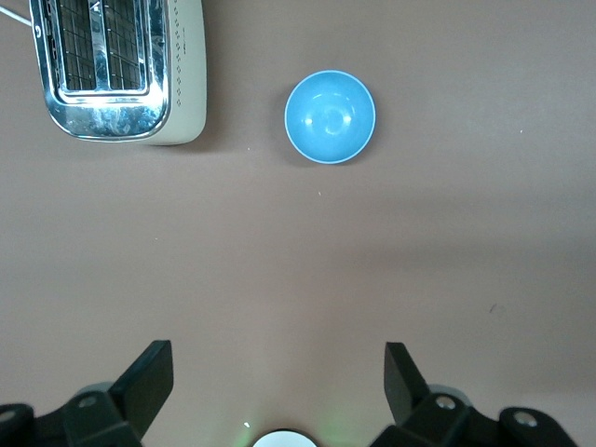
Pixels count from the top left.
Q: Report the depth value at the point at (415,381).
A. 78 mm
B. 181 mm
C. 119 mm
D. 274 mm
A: C. 119 mm
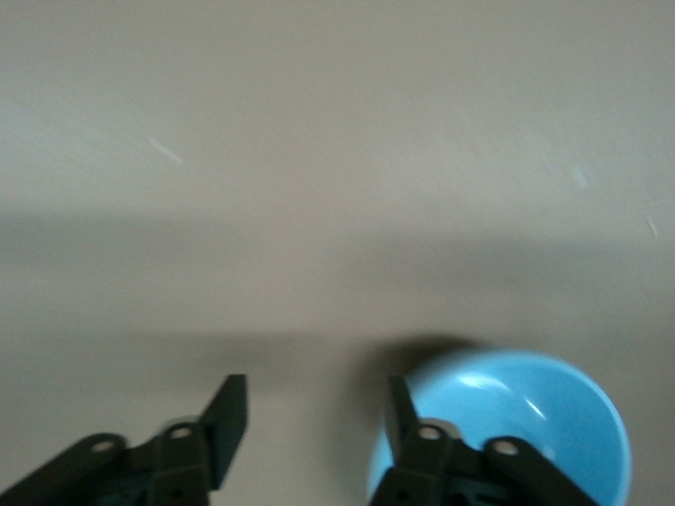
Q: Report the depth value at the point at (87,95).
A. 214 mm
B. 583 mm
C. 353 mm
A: A. 214 mm
